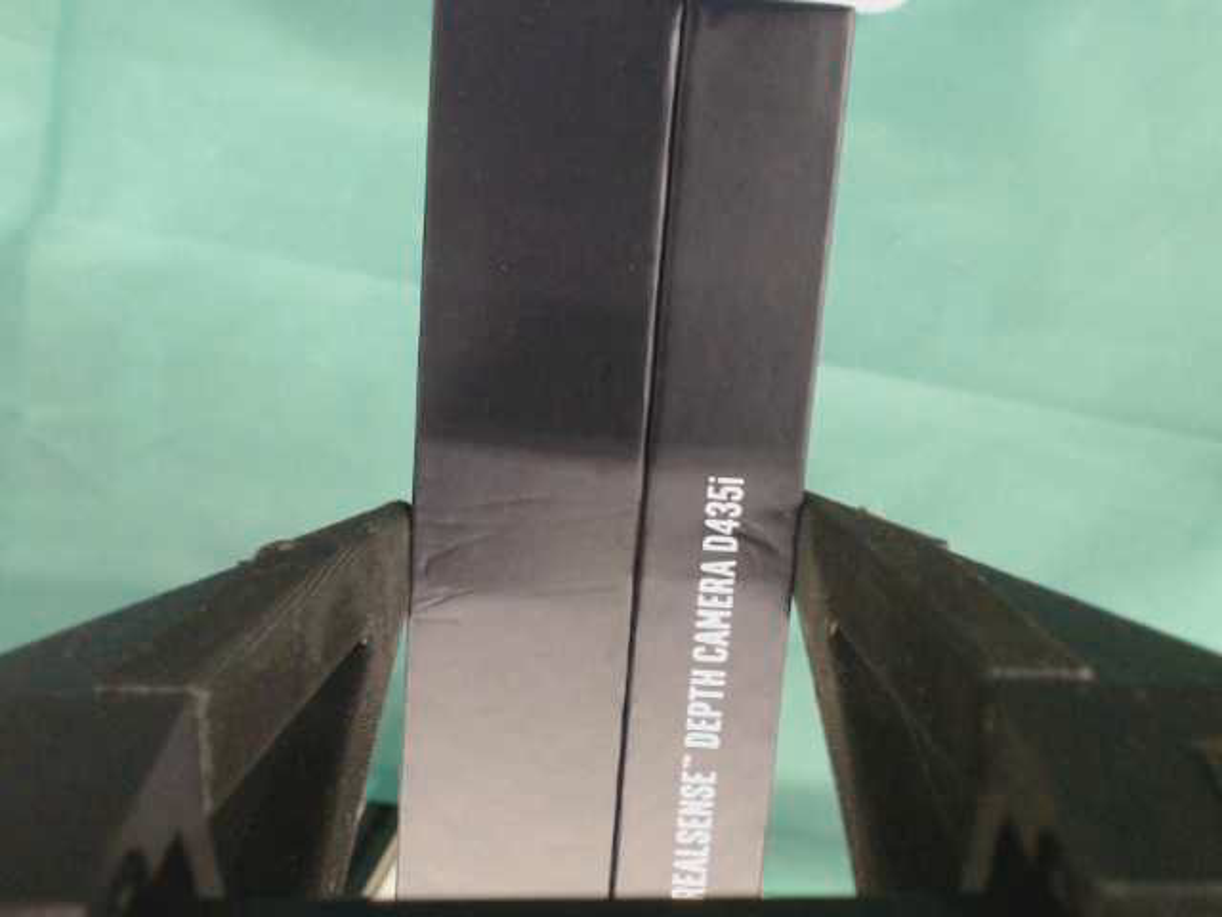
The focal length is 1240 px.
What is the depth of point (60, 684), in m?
0.09
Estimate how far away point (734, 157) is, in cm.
13.9
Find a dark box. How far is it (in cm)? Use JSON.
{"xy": [766, 65], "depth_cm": 13.6}
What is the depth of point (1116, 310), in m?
0.47
